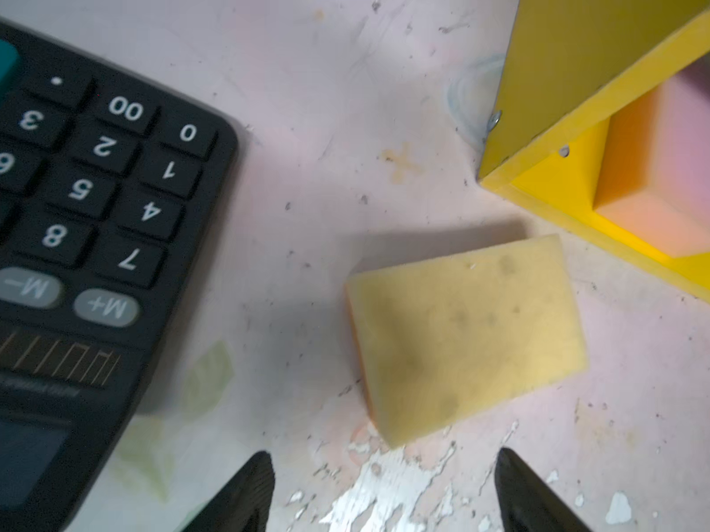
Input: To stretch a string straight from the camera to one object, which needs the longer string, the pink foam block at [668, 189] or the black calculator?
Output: The pink foam block
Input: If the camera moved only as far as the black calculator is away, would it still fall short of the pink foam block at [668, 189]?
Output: Yes
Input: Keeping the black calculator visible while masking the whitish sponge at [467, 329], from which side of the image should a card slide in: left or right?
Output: Right
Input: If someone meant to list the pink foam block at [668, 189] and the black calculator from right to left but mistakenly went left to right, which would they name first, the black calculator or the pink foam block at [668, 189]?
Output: The black calculator
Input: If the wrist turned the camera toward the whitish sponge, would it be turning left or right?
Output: Right
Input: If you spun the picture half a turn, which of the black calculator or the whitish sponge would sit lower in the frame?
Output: The black calculator
